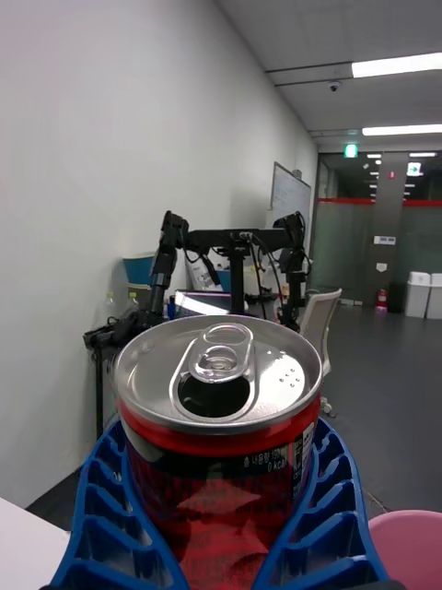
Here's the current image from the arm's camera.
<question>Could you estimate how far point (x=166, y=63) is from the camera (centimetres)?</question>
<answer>About 204cm</answer>
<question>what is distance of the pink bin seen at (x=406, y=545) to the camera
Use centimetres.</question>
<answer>About 28cm</answer>
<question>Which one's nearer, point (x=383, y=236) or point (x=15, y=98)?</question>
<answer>Point (x=15, y=98)</answer>
